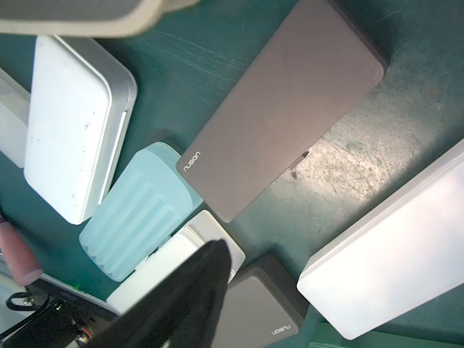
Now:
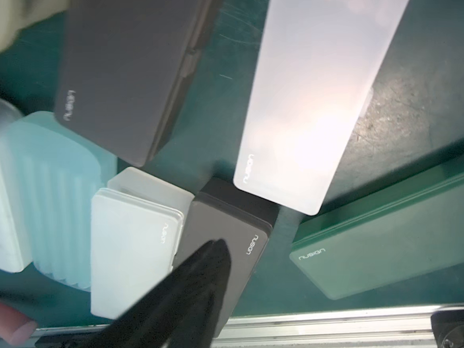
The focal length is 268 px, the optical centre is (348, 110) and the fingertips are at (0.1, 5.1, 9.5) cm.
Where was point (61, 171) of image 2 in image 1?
[158, 195]
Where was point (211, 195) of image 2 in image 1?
[265, 273]
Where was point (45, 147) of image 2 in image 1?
[157, 175]
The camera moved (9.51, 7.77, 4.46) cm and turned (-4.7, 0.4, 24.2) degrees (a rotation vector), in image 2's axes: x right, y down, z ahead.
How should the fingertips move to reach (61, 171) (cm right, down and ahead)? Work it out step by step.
Match in image 1: (158, 195)
Lens distortion: small
Corrected for the turn = (158, 195) rotated by (4.7, -0.4, -24.2) degrees = (207, 240)
Parallax in x = 207 - 61 = 146 px
Pixels from centre = 207 - 348 = -141 px
Depth = (focal length × move right - pixels from centre × move ahead) / parallax = (268 × 9.51 - (-141) × 4.46) / 146 = (2548.68 - (-628.86)) / 146 = 3177.54 / 146 = 21.8 cm
Right of the camera ≈ -23.4 cm
Down from the camera ≈ 4.7 cm
Offset = (right, down, depth) - fingertips = (-23.4, 4.7, 21.8) - (0.1, 5.1, 9.5) = (-23.5, -0.4, 12.3) cm
Is that point where the fingertips would close? no
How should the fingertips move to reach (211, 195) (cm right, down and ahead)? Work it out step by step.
Match in image 1: (265, 273)
Lens distortion: small
Corrected for the turn = (265, 273) rotated by (4.7, -0.4, -24.2) degrees = (333, 264)
Parallax in x = 333 - 211 = 122 px
Pixels from centre = 333 - 348 = -15 px
Depth = (focal length × move right - pixels from centre × move ahead) / parallax = (268 × 9.51 - (-15) × 4.46) / 122 = (2548.68 - (-66.9)) / 122 = 2615.58 / 122 = 21.4 cm
Right of the camera ≈ -10.9 cm
Down from the camera ≈ 6.4 cm
Offset = (right, down, depth) - fingertips = (-10.9, 6.4, 21.4) - (0.1, 5.1, 9.5) = (-11.0, 1.3, 11.9) cm
Is that point where the fingertips would close? no
